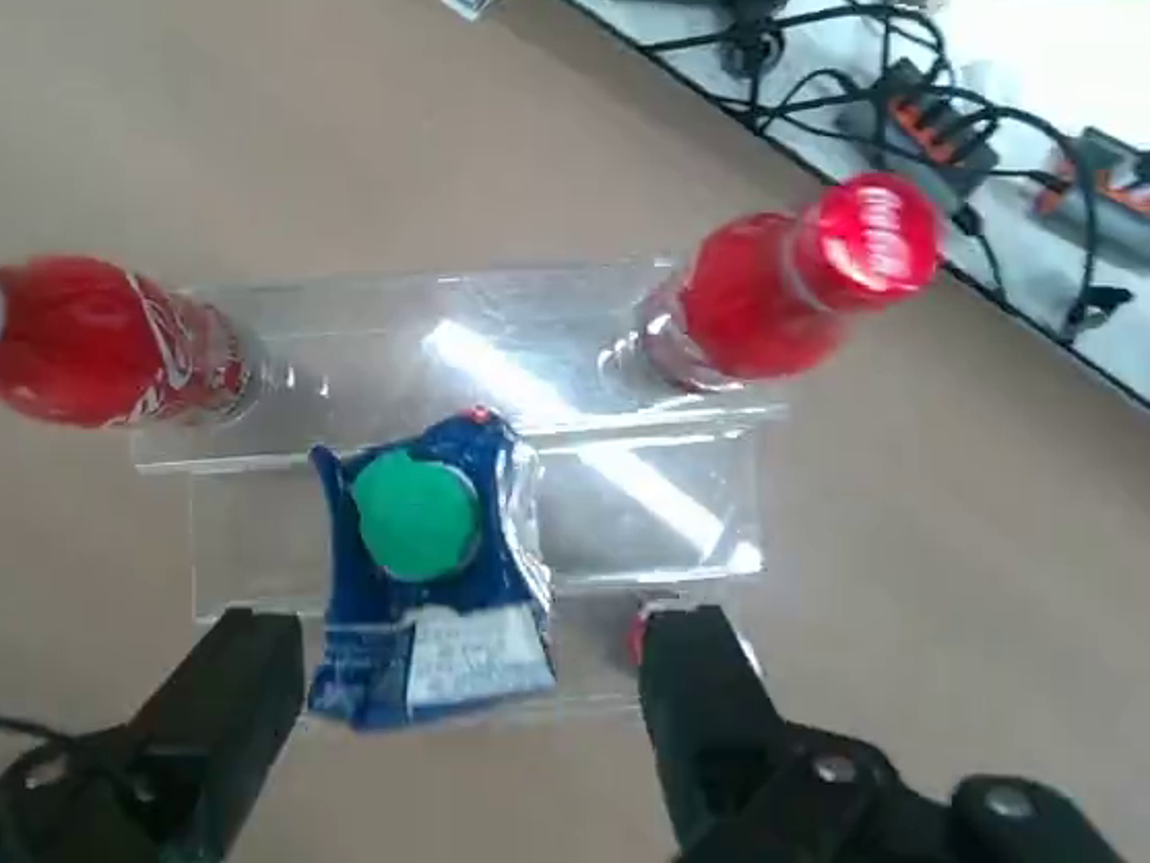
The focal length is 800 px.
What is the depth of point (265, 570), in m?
0.489
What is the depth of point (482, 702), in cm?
20.4
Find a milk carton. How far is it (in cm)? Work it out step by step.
Position in the image: (426, 572)
Edges: (419, 437), (433, 721)
Size in pixels = √((433 - 419)² + (721 - 437)²) = 284 px
Physical size ≈ 7.6 cm
Depth = focal length × physical size / size in pixels = 800 × 7.6 / 284 = 21.4 cm
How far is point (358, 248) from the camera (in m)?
0.500
